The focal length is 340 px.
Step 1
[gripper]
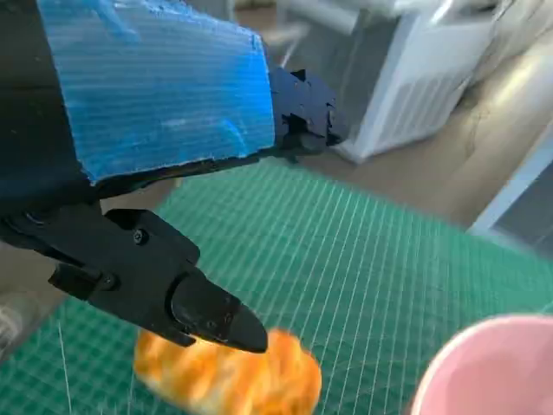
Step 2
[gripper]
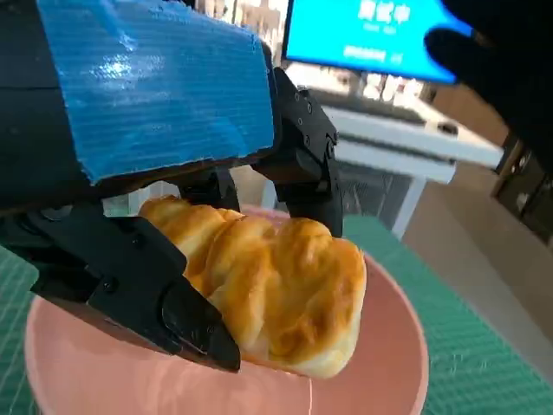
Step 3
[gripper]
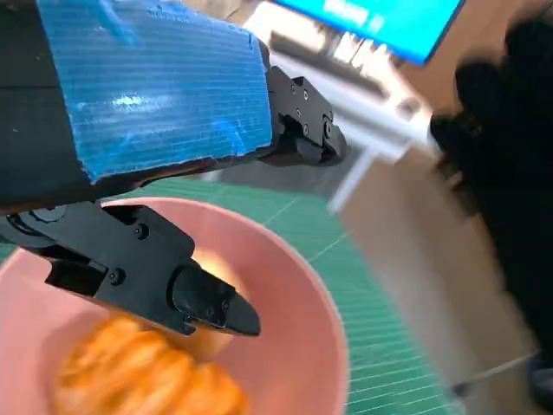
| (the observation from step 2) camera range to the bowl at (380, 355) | 195mm |
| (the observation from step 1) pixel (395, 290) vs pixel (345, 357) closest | pixel (345, 357) |
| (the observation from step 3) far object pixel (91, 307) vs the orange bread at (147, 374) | pixel (91, 307) |
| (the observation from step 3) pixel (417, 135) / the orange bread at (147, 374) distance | 1015mm |
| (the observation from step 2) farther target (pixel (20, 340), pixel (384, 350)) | pixel (20, 340) |
